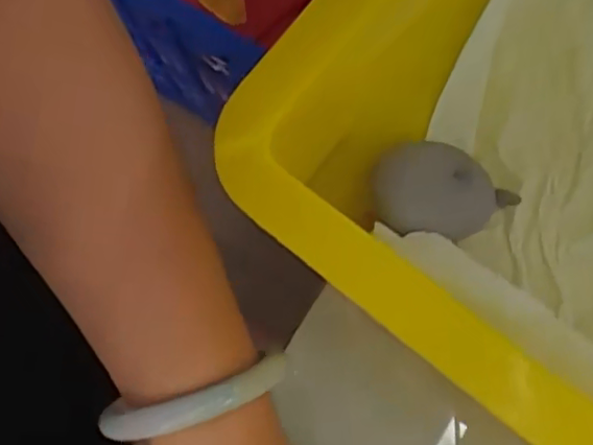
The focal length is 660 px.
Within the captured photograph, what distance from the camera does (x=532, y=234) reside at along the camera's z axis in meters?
0.271

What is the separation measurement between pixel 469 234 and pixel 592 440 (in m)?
0.103

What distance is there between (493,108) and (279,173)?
12.4cm

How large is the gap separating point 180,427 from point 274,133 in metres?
0.095

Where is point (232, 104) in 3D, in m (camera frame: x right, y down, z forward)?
(-0.019, -0.035, 0.197)

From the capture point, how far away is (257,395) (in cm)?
21.1

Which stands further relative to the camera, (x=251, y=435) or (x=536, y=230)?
(x=536, y=230)

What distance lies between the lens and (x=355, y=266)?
0.629ft

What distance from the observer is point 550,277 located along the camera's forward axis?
271mm

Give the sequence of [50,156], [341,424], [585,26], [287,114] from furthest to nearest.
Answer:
1. [585,26]
2. [341,424]
3. [50,156]
4. [287,114]

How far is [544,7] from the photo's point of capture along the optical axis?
0.287m

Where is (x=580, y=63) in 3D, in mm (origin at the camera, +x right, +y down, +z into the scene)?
(123, -69, 283)

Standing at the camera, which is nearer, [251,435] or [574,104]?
[251,435]

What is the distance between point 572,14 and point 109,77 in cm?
20.2

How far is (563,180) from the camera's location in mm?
274

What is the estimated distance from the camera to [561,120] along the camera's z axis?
0.910 ft

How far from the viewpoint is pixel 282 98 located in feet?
0.647

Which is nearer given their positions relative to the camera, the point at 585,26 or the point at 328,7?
the point at 328,7

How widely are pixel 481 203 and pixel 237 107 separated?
0.112m

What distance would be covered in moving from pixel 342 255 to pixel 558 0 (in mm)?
177

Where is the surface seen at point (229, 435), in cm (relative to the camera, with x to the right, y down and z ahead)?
(-2.1, 6.6, 20.5)

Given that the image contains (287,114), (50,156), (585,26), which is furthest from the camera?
(585,26)

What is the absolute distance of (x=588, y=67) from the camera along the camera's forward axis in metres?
0.282
